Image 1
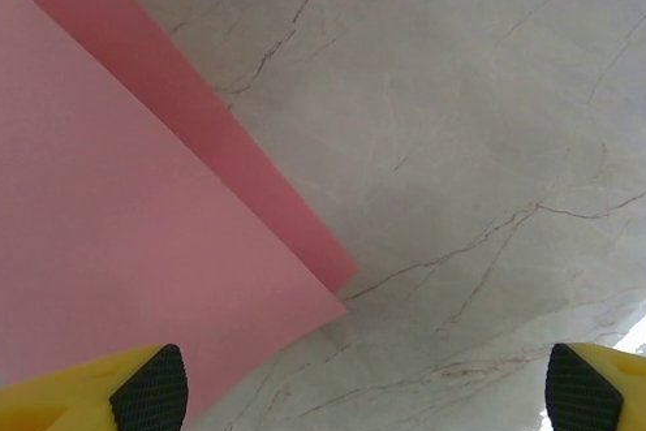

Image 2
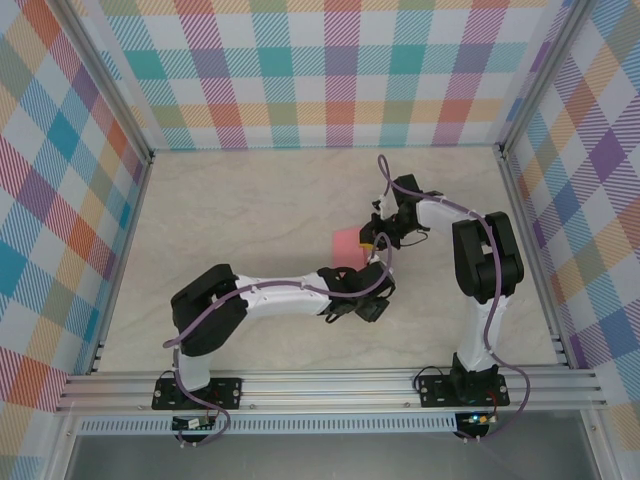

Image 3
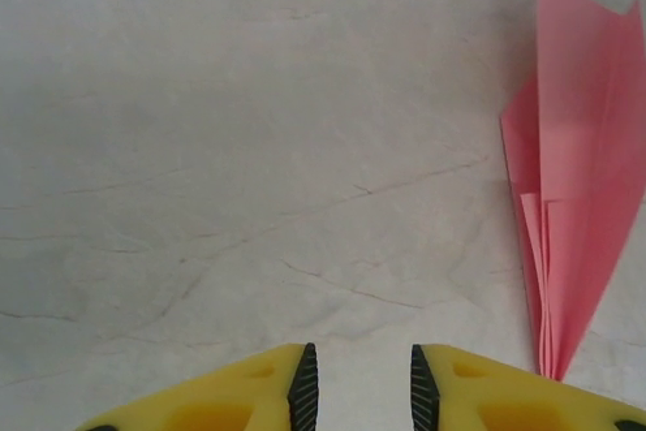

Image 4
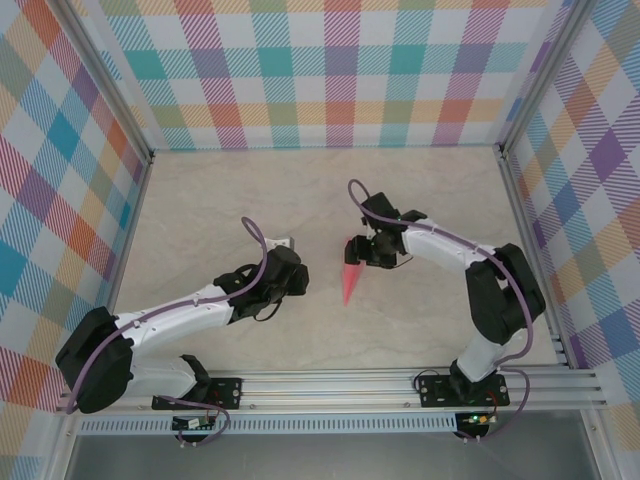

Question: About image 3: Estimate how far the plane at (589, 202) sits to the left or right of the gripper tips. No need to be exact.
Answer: Right 11cm

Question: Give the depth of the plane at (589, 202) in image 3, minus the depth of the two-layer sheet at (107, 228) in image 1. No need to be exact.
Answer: 10cm

